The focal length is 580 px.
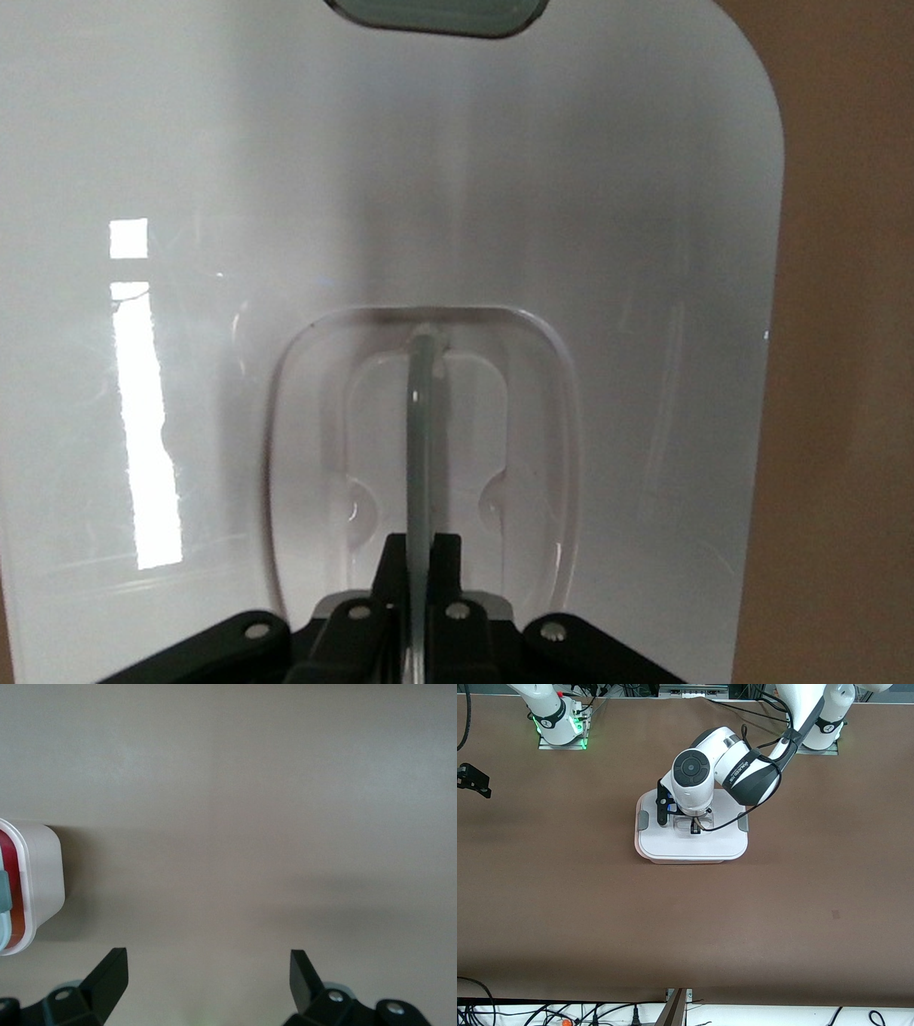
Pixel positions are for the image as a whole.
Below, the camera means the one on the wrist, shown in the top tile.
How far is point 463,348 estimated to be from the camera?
230 millimetres

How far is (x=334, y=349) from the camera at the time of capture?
0.714ft

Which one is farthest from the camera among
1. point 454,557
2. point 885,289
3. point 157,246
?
point 885,289

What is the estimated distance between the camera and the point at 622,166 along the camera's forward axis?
0.235 m

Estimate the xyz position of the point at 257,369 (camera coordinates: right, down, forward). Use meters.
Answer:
(-0.075, 0.011, 0.216)

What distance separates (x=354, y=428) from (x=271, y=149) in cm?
10.7

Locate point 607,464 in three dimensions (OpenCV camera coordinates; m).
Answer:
(0.065, 0.054, 0.250)

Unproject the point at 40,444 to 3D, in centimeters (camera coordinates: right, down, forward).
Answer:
(-14.9, 3.7, 20.4)

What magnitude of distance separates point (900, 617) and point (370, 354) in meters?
0.435

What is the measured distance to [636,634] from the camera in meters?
0.256

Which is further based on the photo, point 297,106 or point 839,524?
point 839,524

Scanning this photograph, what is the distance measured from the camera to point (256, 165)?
209 millimetres

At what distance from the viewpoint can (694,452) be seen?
26.0 centimetres

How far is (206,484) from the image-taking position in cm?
21.9

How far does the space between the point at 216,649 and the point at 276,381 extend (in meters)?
0.123

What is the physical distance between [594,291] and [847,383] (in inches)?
8.94

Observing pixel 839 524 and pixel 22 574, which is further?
pixel 839 524

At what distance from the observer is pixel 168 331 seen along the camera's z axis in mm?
210

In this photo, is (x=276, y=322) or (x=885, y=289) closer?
(x=276, y=322)

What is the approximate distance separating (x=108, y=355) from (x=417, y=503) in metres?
0.127

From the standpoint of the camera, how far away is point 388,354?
216mm

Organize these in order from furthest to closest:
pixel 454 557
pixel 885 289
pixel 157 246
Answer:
pixel 885 289, pixel 157 246, pixel 454 557

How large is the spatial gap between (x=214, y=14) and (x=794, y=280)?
0.328 m
